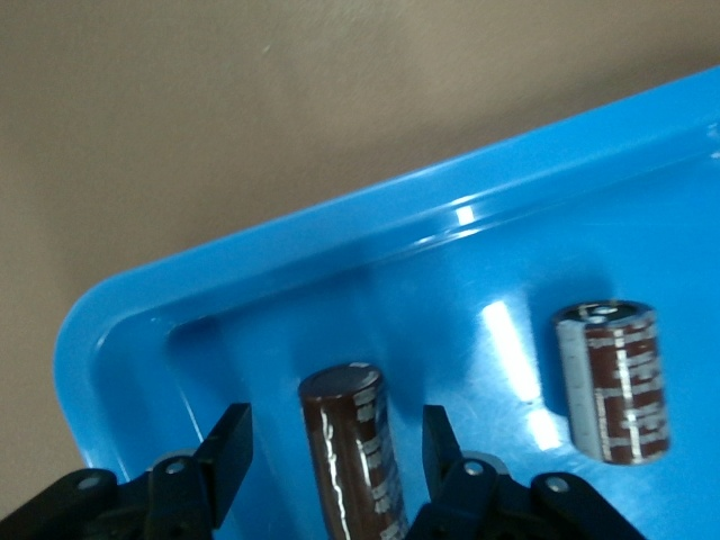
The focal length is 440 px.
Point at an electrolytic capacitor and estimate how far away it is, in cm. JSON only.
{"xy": [351, 451], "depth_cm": 13.8}
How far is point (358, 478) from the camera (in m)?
0.139
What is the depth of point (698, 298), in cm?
15.0
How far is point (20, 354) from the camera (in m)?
0.175
